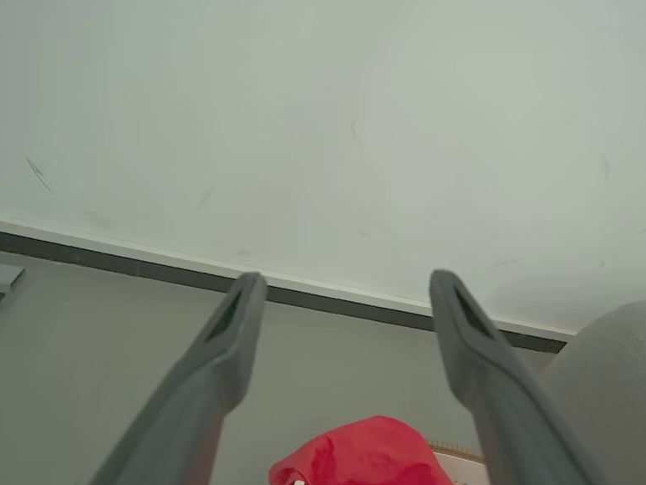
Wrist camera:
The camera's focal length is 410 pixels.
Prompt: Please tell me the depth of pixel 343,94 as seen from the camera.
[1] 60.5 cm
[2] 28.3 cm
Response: 1

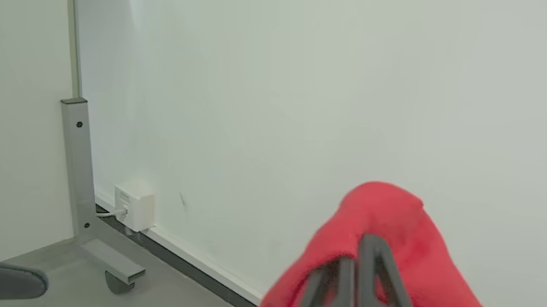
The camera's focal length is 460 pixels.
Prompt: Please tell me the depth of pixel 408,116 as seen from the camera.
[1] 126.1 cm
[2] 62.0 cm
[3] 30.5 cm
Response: 2

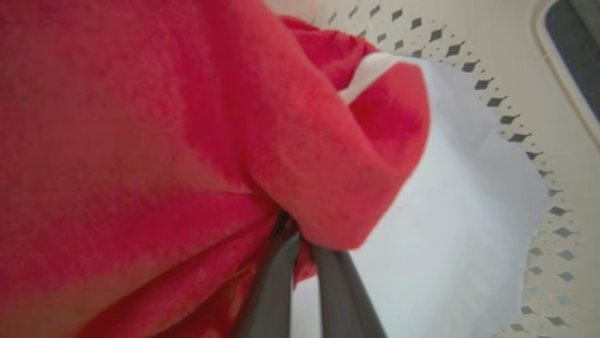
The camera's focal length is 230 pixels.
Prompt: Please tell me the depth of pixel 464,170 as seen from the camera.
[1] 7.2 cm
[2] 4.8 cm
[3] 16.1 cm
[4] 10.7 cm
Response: 3

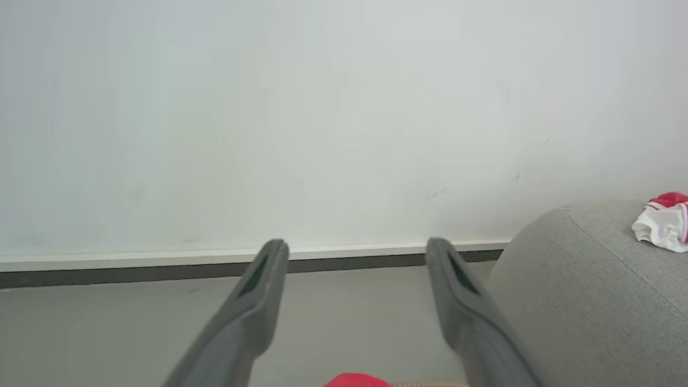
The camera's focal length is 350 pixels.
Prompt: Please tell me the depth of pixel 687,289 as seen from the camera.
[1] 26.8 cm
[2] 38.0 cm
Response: 2

